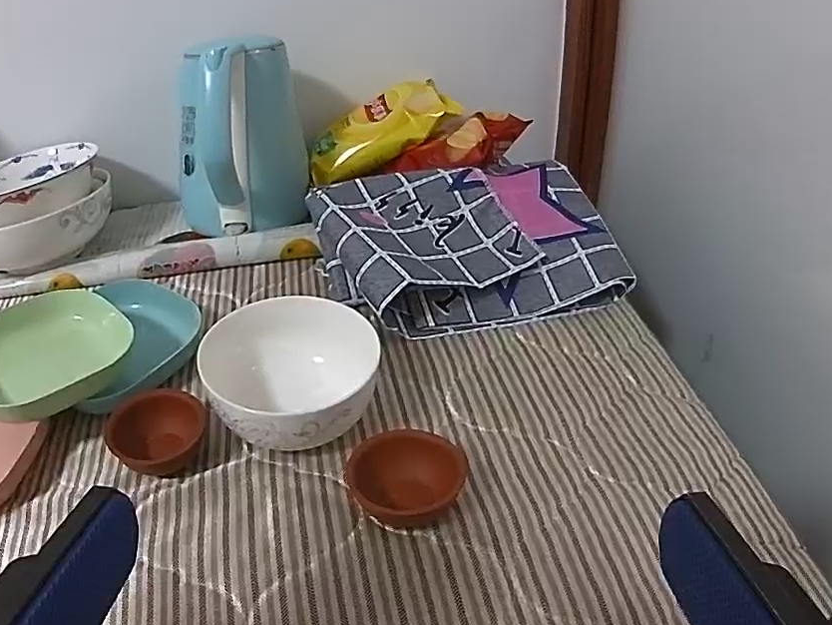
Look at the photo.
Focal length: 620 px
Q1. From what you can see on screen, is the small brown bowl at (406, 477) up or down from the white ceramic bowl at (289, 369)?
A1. Down

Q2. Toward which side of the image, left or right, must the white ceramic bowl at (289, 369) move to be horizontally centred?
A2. Right

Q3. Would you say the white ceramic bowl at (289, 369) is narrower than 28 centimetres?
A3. Yes

